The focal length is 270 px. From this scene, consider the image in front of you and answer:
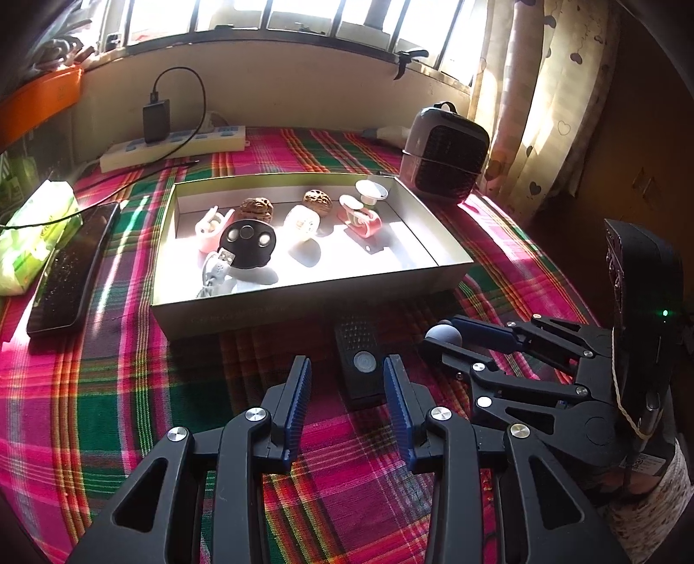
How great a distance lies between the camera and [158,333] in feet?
0.47

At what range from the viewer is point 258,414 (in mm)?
77

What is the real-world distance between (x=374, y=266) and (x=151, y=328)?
0.603 feet

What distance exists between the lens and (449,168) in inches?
12.26

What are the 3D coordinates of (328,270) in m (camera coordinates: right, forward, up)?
(-0.014, 0.214, 0.019)

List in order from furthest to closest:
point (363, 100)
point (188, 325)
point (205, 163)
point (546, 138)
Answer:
point (546, 138) > point (363, 100) > point (205, 163) > point (188, 325)

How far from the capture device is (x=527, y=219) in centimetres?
80.8

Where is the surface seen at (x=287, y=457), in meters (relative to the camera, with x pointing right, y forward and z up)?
(-0.017, 0.067, -0.048)

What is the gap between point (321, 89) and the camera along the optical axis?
431mm

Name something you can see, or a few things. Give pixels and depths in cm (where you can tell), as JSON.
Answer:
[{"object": "dark phone", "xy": [72, 273]}, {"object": "shallow cardboard box", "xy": [304, 300], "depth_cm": 16.2}, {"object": "black doorbell remote", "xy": [359, 369], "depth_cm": 14.1}, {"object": "green tissue pack", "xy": [37, 234]}, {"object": "cable", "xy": [213, 271]}]

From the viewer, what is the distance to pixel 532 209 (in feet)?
2.52

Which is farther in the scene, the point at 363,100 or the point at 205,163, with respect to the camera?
the point at 363,100

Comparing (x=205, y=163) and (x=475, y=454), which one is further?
(x=205, y=163)

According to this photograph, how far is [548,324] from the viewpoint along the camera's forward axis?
0.498 ft

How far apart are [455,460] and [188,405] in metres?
0.14

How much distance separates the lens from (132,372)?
122 mm

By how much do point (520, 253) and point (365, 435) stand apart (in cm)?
35.2

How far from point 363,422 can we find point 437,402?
0.05m
